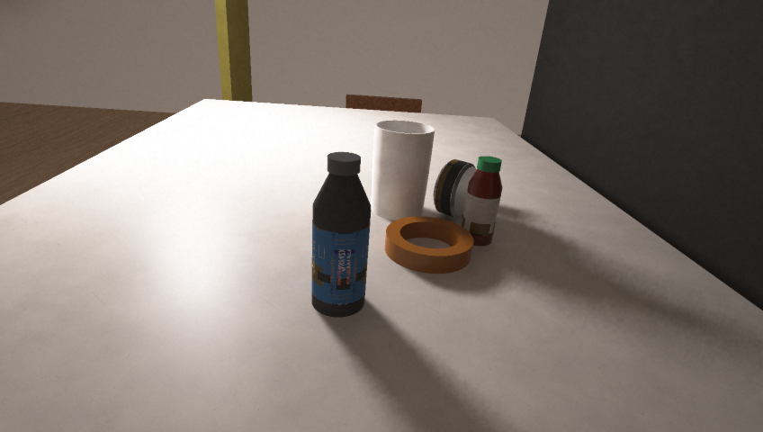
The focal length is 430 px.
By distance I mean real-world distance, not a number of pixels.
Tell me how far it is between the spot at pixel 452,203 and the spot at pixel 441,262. around 0.15 m
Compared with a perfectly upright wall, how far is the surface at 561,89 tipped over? around 0°
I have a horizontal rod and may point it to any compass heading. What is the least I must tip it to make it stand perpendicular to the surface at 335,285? around 0°
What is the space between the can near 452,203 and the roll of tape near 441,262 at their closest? around 0.04 m
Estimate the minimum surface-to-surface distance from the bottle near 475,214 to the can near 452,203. around 0.03 m
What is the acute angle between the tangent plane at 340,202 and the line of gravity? around 25°
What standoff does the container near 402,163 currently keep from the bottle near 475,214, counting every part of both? around 0.07 m
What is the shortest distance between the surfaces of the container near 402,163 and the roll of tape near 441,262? around 0.04 m
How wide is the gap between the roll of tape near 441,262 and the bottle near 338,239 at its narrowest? around 0.08 m
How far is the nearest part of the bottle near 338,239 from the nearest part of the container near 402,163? around 0.19 m
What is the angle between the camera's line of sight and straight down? around 66°
